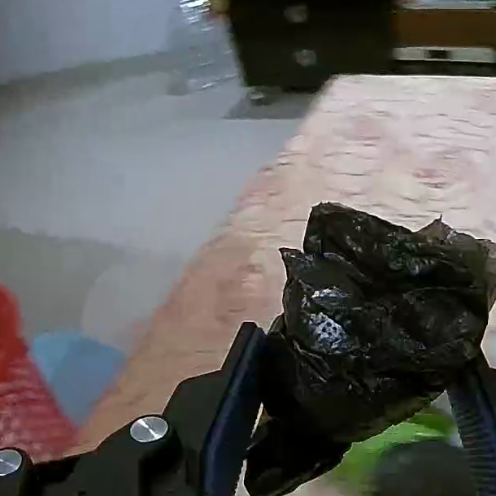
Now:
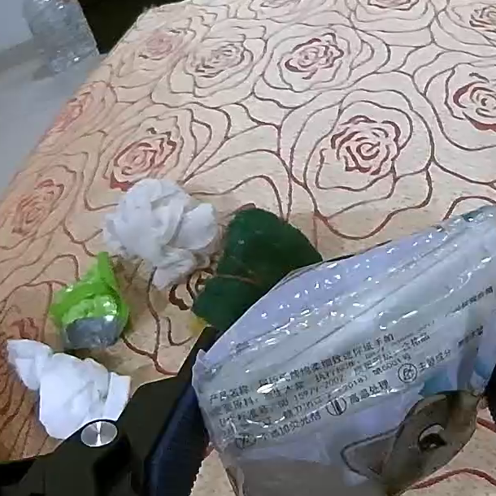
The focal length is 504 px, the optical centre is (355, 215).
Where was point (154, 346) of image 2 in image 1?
out of view
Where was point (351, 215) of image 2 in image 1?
out of view
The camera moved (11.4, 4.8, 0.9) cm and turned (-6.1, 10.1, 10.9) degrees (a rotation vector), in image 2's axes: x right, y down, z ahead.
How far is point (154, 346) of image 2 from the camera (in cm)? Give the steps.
Same point in image 1: out of view, so can't triangulate
Estimated depth ≈ 23.2 cm
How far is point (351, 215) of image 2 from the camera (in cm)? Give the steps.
Same point in image 1: out of view, so can't triangulate
Estimated depth ≈ 27.4 cm
